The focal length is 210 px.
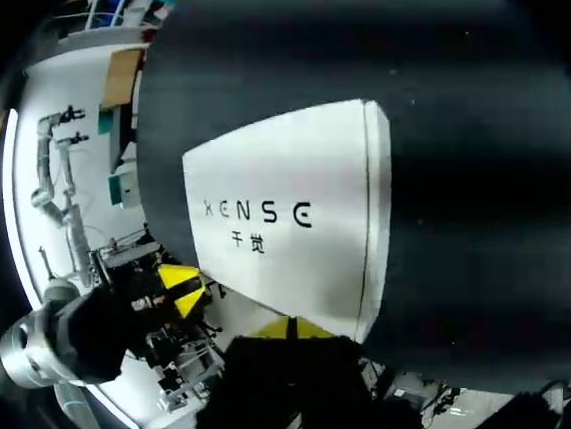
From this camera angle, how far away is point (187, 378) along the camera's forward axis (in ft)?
9.153

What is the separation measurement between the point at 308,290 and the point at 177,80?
0.396 metres

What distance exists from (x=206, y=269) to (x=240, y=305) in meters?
1.765

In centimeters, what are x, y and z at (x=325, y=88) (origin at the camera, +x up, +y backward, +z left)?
(9.6, -13.6, -3.0)

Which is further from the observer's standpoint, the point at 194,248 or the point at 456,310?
the point at 194,248

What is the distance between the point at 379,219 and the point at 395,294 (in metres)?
0.074

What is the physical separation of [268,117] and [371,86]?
0.315ft

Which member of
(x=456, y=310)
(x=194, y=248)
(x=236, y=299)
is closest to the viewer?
(x=456, y=310)

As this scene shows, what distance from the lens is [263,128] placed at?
0.422 feet

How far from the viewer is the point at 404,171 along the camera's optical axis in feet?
0.382

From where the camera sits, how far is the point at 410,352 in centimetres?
12.9

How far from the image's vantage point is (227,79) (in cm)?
20.2

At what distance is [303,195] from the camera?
120 mm

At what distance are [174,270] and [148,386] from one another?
4.203 meters

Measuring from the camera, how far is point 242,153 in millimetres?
146

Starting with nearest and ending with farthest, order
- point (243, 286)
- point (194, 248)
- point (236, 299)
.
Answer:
point (243, 286), point (194, 248), point (236, 299)

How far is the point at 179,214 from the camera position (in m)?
0.348

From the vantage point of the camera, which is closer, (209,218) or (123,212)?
(209,218)

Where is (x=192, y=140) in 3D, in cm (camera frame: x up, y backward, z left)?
(11.1, -27.2, 13.6)

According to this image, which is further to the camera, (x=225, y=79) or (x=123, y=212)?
(x=123, y=212)

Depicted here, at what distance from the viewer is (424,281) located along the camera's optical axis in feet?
0.387

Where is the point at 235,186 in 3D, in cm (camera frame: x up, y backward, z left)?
(2.2, -16.0, 3.9)

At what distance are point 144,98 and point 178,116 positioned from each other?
32.5 centimetres
